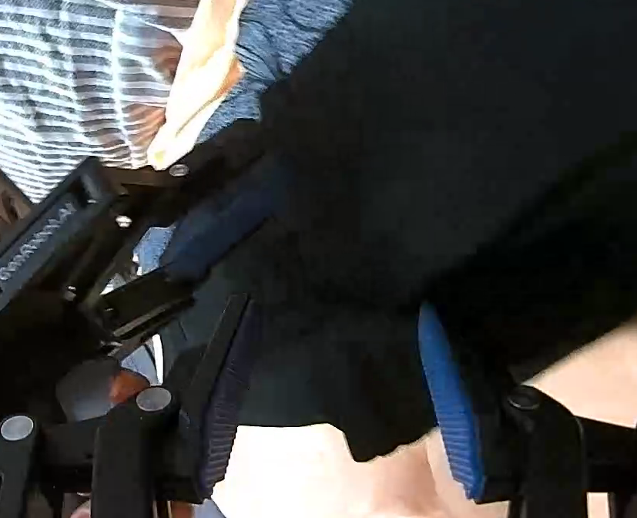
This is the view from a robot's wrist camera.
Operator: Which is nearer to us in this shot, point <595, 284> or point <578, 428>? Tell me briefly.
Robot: Point <578, 428> is nearer the lens.
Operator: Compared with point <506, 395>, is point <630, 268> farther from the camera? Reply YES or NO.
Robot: YES
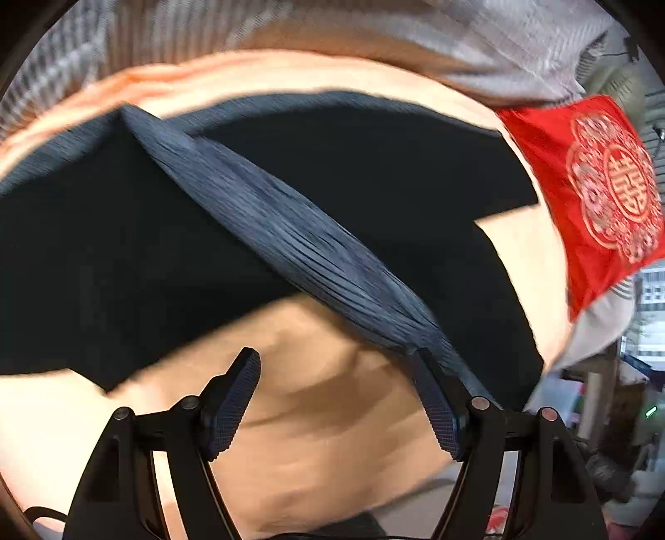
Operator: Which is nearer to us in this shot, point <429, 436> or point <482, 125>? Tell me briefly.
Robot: Point <429, 436> is nearer the lens.
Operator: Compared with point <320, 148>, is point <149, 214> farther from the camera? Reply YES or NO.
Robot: NO
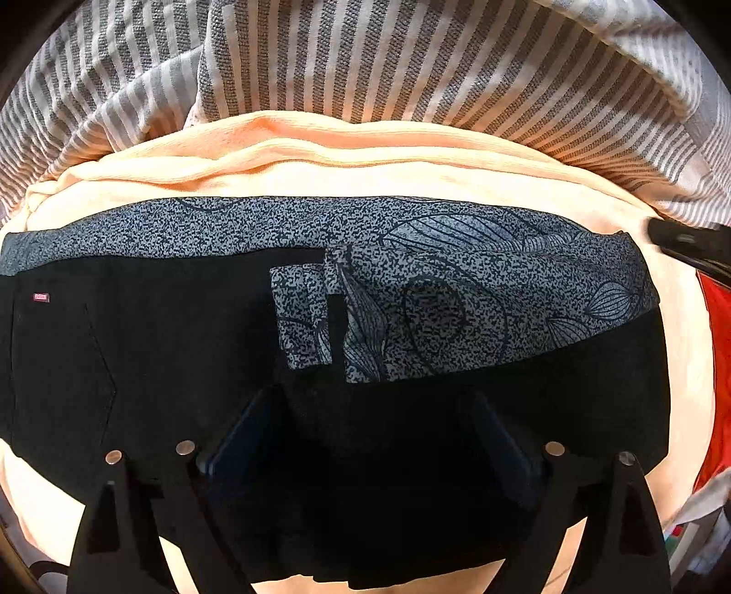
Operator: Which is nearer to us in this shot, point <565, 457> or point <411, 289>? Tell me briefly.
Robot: Point <565, 457> is nearer the lens.
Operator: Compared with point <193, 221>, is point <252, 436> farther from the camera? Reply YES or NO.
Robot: NO
